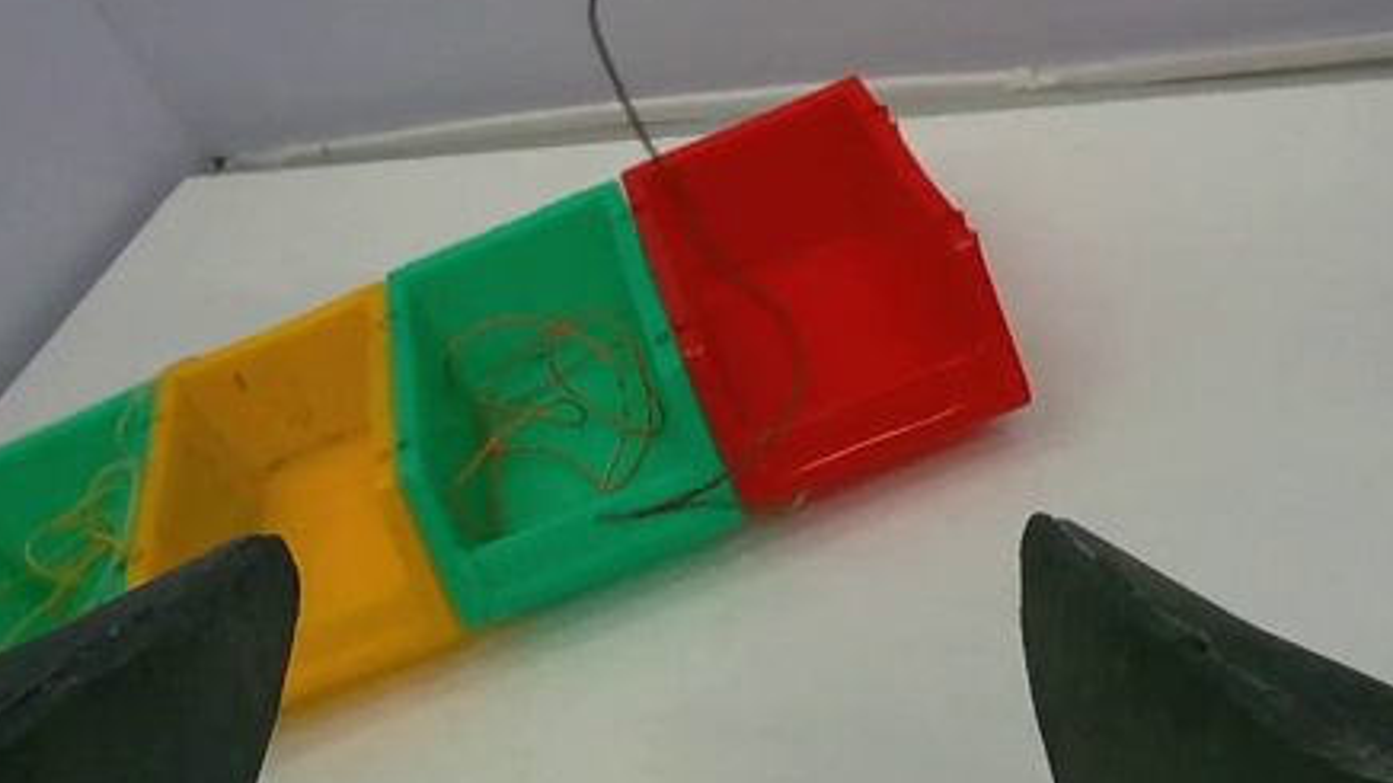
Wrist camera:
> Could you tell me the width of the red bin at (835, 292)?
[a] 6.6 cm [b] 12.0 cm
[b]
> Find the true width of the green bin at (547, 436).
[a] 11.9 cm [b] 5.5 cm [c] 2.5 cm [d] 1.2 cm
[a]
> distance from camera to the red bin at (835, 292)?
[a] 35.2 cm [b] 59.2 cm [c] 167.7 cm [d] 99.6 cm
[b]
